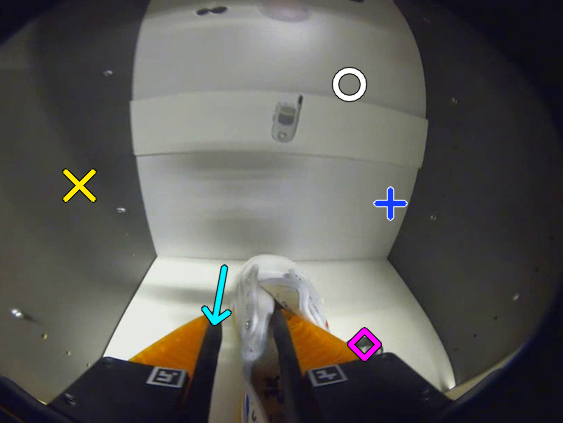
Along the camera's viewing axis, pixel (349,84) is 191 mm out.
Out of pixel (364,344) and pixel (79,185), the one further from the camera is pixel (364,344).
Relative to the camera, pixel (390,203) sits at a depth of 260 mm.
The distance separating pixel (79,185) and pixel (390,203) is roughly 320 mm.
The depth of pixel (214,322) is 117 mm.
